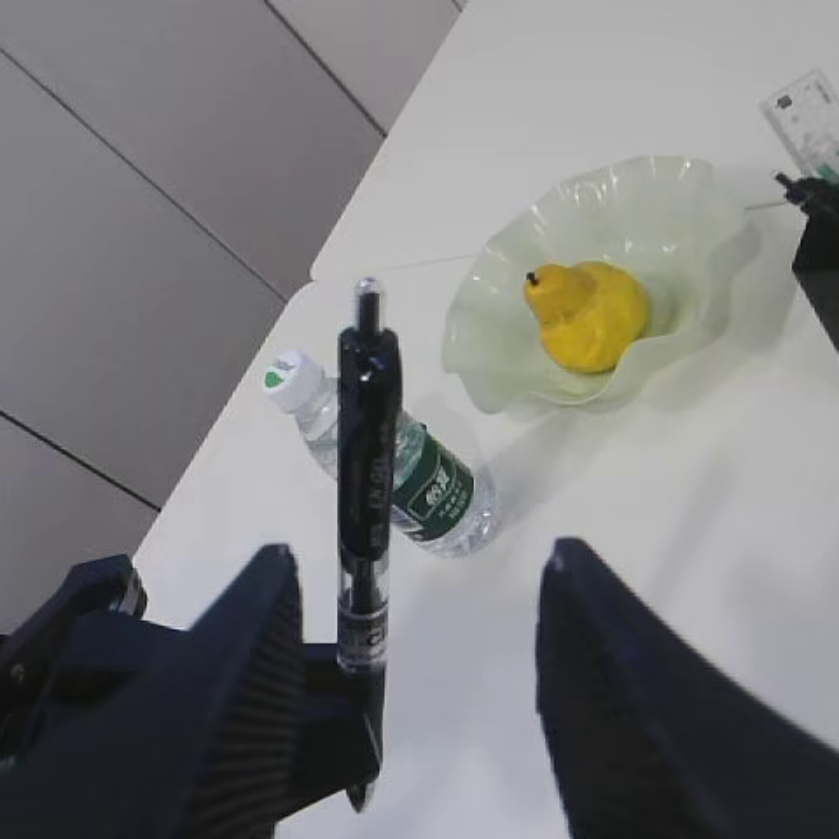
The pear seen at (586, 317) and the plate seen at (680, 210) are 11.5 centimetres apart.
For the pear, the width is 7.2 centimetres.
